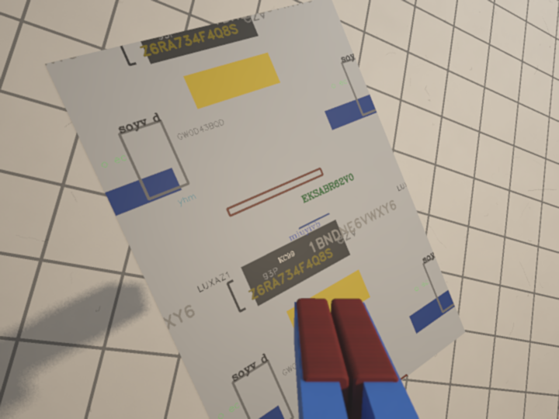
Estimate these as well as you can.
What is the distance between the camera and the point at (146, 82) in mm? 239
From the camera, how far is the point at (280, 294) in mm? 259
What's the z-distance of the point at (140, 124) from the camera in mm? 235
Which would the camera see as farther away: the point at (116, 396) or the point at (476, 391)? point at (476, 391)
